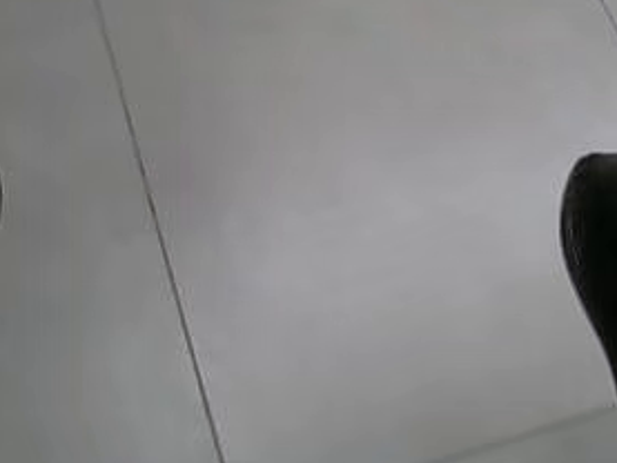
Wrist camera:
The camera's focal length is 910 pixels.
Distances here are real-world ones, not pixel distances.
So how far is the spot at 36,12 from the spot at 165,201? approx 22 centimetres
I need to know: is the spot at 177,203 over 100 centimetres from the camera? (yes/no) no
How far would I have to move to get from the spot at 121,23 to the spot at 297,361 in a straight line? Straight line: 35 centimetres.
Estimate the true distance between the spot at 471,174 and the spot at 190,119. Approximately 26 centimetres.
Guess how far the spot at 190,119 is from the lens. Its depth is about 79 centimetres.
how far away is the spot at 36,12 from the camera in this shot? 80 centimetres, roughly.
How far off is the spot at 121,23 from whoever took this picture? Maybe 81 centimetres.
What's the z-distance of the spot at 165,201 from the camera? Roughly 76 centimetres.
